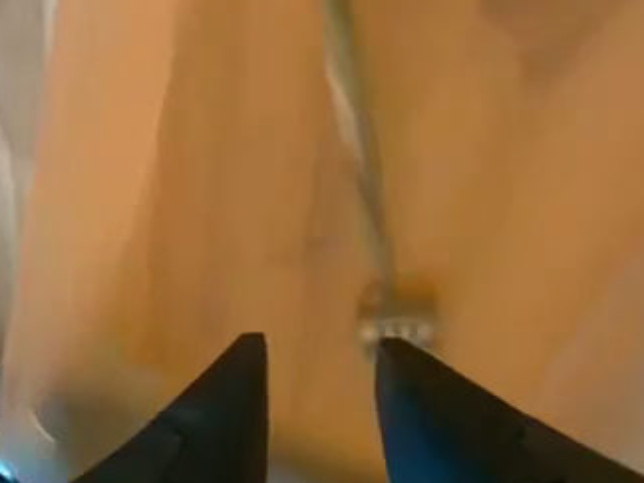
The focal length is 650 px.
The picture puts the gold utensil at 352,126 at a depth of 21 cm.
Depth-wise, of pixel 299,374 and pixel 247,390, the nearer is pixel 247,390.
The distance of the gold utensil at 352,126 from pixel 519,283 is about 8 cm.
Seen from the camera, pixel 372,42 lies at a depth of 20 cm.
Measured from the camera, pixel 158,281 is 25 cm away.
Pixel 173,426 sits 7 cm from the camera.
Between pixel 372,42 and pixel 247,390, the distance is 14 cm.
